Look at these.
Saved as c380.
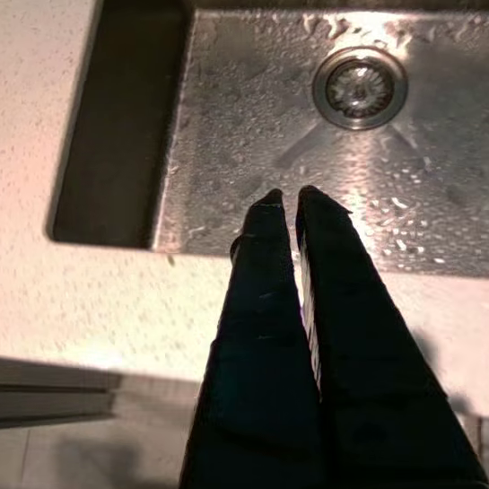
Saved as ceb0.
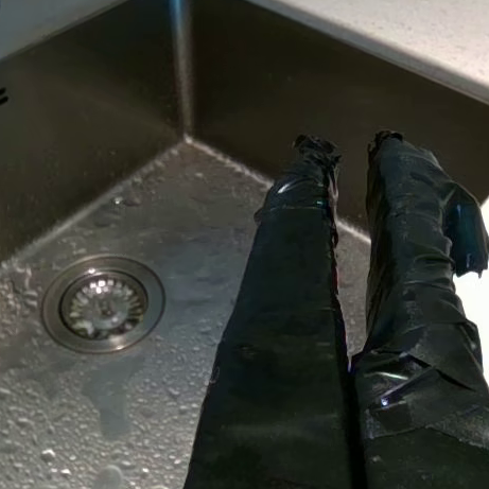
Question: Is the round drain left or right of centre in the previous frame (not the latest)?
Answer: Right

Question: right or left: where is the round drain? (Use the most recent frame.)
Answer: Left

